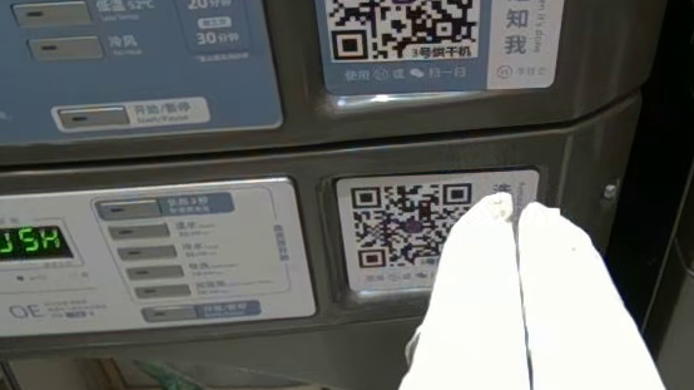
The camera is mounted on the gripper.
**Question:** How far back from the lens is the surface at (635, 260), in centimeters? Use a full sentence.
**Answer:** The estimated depth of the surface at (635, 260) from the camera is 54.0 centimeters.

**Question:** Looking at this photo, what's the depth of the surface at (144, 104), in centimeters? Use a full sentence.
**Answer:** The surface at (144, 104) has a depth from the camera of 36.0 centimeters.

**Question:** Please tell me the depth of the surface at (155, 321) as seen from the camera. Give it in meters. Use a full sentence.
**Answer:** The distance from the camera to the surface at (155, 321) is 0.461 meters.

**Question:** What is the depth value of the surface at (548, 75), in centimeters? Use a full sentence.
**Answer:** Along the camera's viewing axis, the surface at (548, 75) is 35.8 centimeters out.

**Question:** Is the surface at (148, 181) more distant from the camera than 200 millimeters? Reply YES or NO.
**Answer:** YES

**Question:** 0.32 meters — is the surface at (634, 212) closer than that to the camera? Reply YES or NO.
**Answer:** NO

